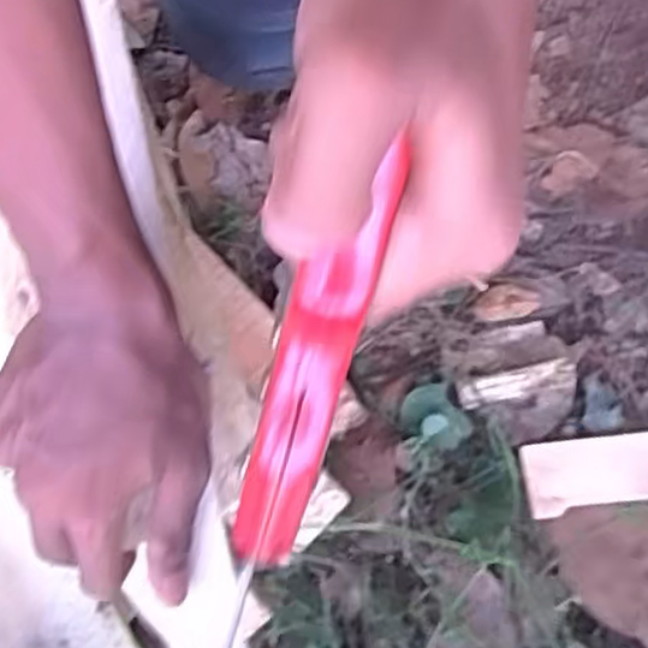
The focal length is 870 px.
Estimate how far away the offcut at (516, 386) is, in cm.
47.9
